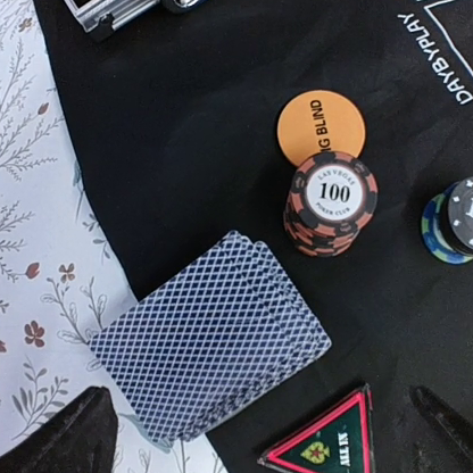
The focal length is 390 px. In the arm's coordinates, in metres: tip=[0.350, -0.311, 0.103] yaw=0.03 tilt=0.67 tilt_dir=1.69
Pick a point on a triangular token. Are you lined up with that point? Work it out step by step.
Triangular token: at (332, 451)
Going straight down, the gripper lands at: (267, 366)
Gap right in the image ≈ 0.032 m
Gap up in the image ≈ -0.051 m
Image right, in the arm's axes = (cos(yaw), sin(yaw)) = (cos(0.03), sin(0.03)) = (1.000, 0.030)
Image up, in the arm's axes = (-sin(yaw), cos(yaw)) = (-0.030, 1.000)
Move = gap right * image right + gap up * image up = 0.032 * (1.000, 0.030) + (-0.051) * (-0.030, 1.000) = (0.034, -0.050) m
Target = tip + move = (0.350, -0.311) + (0.034, -0.050) = (0.384, -0.361) m
Length of the move = sqrt(0.034^2 + (-0.050)^2) = 0.060 m
Lined up (within 0.02 m)? 0.060 >= 0.02, so no
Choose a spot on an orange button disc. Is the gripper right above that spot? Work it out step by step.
Orange button disc: at (321, 127)
Going straight down, the gripper lands at: (267, 366)
Gap right in the image ≈ 0.029 m
Gap up in the image ≈ 0.122 m
Image right, in the arm's axes = (cos(yaw), sin(yaw)) = (cos(0.03), sin(0.03)) = (1.000, 0.030)
Image up, in the arm's axes = (-sin(yaw), cos(yaw)) = (-0.030, 1.000)
Move = gap right * image right + gap up * image up = 0.029 * (1.000, 0.030) + 0.122 * (-0.030, 1.000) = (0.025, 0.123) m
Target = tip + move = (0.350, -0.311) + (0.025, 0.123) = (0.375, -0.188) m
Length of the move = sqrt(0.025^2 + 0.123^2) = 0.126 m
Lined up (within 0.02 m)? 0.126 >= 0.02, so no
